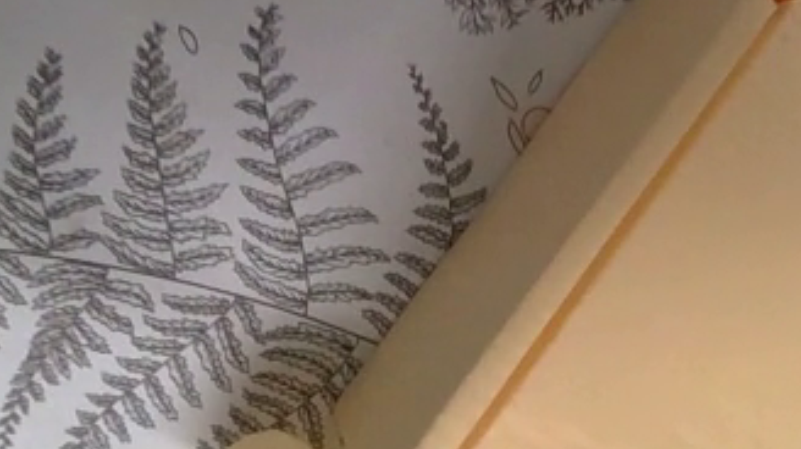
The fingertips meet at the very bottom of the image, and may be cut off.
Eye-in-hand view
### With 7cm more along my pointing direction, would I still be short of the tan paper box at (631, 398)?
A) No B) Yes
A

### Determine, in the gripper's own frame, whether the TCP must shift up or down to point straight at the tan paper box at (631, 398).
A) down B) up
A

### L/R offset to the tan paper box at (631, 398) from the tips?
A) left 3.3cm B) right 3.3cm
B

